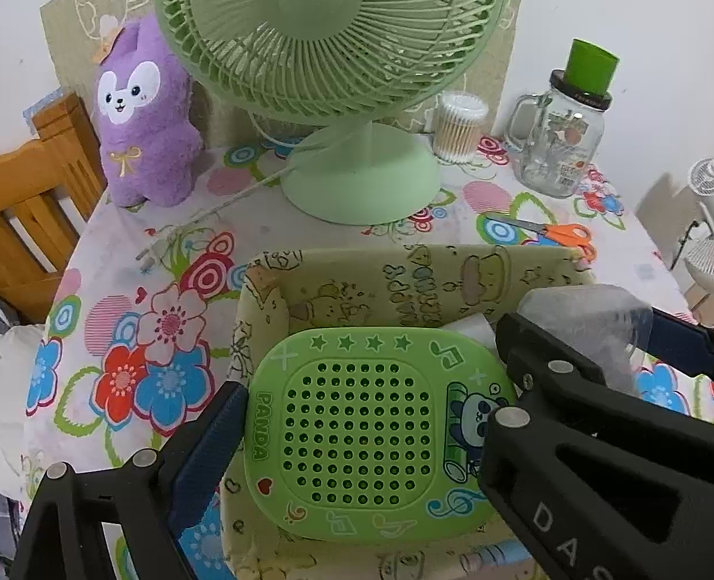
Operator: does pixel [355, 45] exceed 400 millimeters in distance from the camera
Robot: no
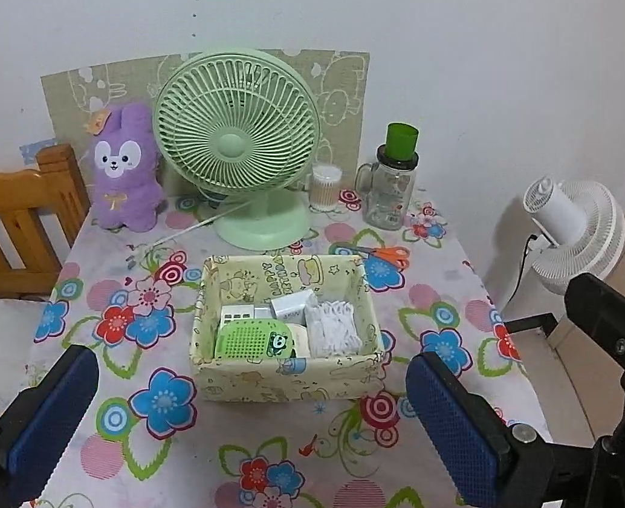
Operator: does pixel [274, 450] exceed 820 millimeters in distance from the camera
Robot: no
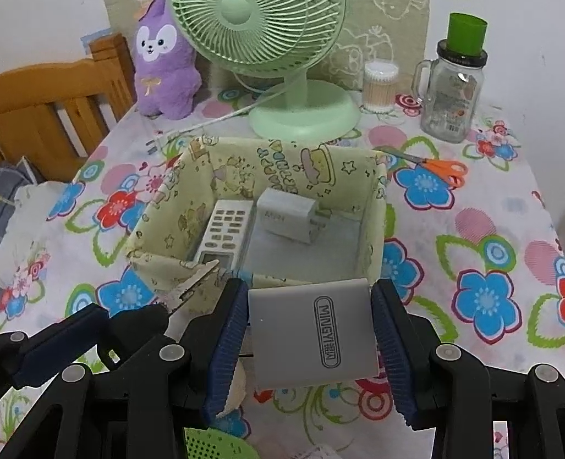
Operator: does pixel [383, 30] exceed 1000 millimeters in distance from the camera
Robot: no
